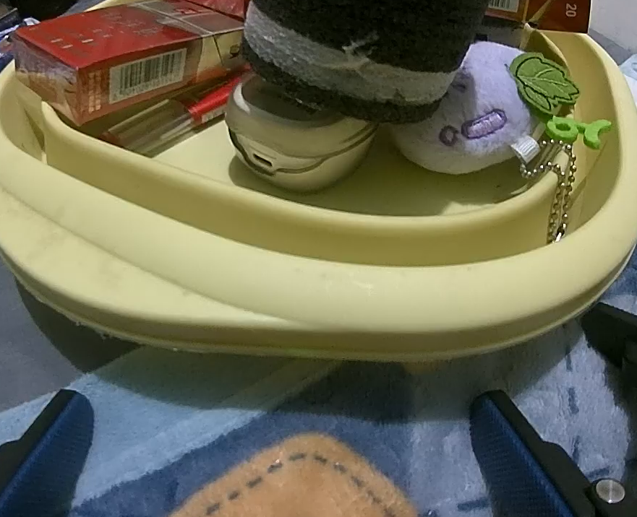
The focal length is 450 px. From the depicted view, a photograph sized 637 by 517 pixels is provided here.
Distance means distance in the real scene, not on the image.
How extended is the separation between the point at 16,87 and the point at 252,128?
106 mm

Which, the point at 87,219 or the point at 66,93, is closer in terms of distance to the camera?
the point at 87,219

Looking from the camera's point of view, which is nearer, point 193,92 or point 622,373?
point 622,373

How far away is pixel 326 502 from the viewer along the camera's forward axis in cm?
8.8

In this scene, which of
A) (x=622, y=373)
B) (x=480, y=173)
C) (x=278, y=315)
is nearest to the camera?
(x=278, y=315)

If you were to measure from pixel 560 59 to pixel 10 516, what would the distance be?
0.26 meters

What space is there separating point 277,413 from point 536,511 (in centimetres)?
6.4

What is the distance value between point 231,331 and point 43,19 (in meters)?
0.33

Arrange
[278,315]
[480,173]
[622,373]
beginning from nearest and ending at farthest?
[278,315], [622,373], [480,173]

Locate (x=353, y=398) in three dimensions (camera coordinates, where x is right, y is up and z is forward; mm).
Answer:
(9, -34, 104)

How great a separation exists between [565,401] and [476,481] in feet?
0.12

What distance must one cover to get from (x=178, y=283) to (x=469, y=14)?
0.09 m

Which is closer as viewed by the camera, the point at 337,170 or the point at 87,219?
the point at 87,219

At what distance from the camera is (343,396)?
0.10 m

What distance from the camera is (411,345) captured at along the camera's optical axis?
0.08 m

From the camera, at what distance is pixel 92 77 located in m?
0.12

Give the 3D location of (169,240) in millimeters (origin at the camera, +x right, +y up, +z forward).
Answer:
(-29, 4, 83)

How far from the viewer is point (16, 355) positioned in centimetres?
10.6

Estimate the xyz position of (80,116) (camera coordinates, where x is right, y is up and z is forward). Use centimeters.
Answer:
(-7.4, 4.6, 12.2)

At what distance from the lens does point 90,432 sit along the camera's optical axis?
93mm

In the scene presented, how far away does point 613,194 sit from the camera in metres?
0.11

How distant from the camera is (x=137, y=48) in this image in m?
0.13

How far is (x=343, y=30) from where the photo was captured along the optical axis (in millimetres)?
90
